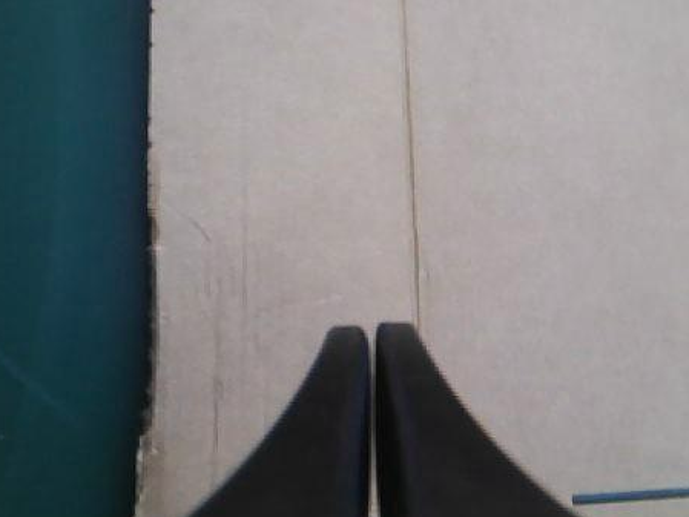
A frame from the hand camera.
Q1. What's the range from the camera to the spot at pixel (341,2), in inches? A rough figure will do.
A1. Roughly 12 inches

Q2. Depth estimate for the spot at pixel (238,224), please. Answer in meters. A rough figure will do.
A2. Roughly 0.28 meters

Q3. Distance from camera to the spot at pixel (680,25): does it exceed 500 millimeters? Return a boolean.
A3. False

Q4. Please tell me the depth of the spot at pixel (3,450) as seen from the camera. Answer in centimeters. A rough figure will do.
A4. Roughly 25 centimeters

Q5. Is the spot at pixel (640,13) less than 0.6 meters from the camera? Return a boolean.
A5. True

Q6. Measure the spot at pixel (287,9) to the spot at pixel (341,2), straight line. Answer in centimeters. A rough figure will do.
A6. Roughly 2 centimeters

